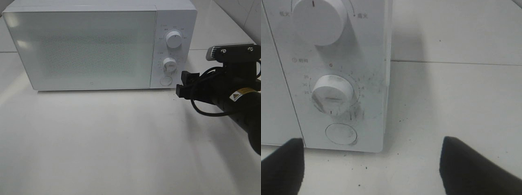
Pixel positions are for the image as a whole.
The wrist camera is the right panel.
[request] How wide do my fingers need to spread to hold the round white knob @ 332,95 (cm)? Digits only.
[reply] 3.5
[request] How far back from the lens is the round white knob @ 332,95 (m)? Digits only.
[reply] 0.208
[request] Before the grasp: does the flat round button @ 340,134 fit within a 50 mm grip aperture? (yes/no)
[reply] Yes.
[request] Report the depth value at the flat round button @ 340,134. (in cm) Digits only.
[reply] 26.4
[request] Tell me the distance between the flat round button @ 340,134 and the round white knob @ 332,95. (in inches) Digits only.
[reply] 2.8
